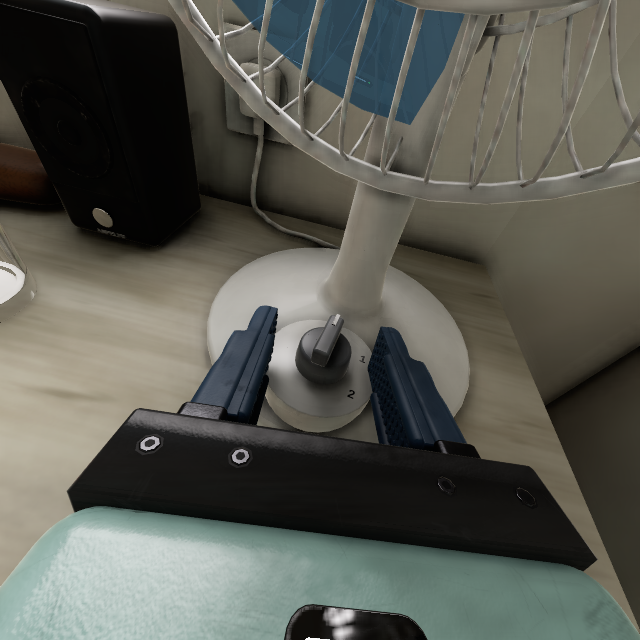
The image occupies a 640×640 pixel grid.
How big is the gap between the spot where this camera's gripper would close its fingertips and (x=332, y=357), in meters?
0.011

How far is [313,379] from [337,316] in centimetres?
3.7

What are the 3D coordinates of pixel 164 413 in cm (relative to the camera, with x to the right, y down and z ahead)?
(-3.4, 2.1, 6.2)

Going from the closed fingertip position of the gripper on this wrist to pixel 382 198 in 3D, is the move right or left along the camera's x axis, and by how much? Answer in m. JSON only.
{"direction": "right", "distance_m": 0.029}

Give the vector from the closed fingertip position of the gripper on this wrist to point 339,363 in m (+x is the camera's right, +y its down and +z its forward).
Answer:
(0.008, 0.013, -0.002)

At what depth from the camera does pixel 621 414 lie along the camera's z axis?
1.391ft

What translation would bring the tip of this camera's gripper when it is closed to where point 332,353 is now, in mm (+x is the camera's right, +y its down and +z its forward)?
(4, 8, 2)

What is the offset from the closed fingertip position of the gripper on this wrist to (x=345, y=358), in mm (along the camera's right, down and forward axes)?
(11, 11, 1)

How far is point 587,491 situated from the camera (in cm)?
44.4

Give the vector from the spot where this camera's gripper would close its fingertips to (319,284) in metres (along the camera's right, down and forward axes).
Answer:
(-0.003, -0.038, 0.062)

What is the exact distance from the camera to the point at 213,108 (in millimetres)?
309

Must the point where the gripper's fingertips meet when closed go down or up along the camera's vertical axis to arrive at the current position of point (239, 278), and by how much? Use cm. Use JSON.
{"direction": "up", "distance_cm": 4.5}

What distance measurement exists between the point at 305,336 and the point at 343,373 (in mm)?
30

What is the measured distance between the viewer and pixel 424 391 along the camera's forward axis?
103 mm

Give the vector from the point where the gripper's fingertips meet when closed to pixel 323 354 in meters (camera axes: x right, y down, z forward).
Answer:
(-0.001, 0.007, -0.013)

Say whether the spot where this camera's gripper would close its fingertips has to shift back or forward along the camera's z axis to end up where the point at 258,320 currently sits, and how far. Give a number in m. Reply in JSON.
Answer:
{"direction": "back", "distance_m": 0.025}

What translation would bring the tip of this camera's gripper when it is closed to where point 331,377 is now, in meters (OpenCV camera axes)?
(0.004, 0.021, 0.001)

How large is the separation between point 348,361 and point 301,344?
0.091 feet

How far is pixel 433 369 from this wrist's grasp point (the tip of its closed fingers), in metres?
0.092

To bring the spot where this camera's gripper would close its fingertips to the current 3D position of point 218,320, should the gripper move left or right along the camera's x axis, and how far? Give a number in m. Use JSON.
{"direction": "left", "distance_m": 0.076}
